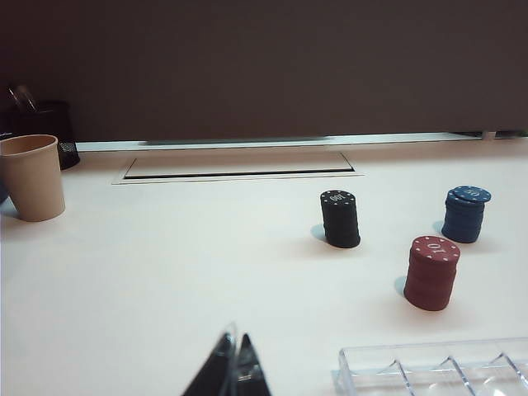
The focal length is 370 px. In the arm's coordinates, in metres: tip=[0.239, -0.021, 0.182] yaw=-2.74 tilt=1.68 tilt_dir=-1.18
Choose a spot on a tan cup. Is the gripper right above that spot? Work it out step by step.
Tan cup: pixel (30, 168)
Spot straight below the gripper: below the image
Offset right in the image ≈ -0.269 m
Offset up in the image ≈ 0.337 m
Image right, in the arm's axes = (cos(yaw), sin(yaw)) = (cos(-2.74), sin(-2.74)) = (-0.920, -0.391)
Image up, in the arm's axes = (-sin(yaw), cos(yaw)) = (0.391, -0.920)
Move = offset right * image right + offset up * image up = -0.269 * (-0.920, -0.391) + 0.337 * (0.391, -0.920) = (0.379, -0.205) m
Goal = tip + move = (0.239, -0.021) + (0.379, -0.205) = (0.618, -0.226) m
Distance to move = sqrt(0.379^2 + (-0.205)^2) = 0.431 m
Lined up (within 0.02 m)? 0.431 >= 0.02, so no
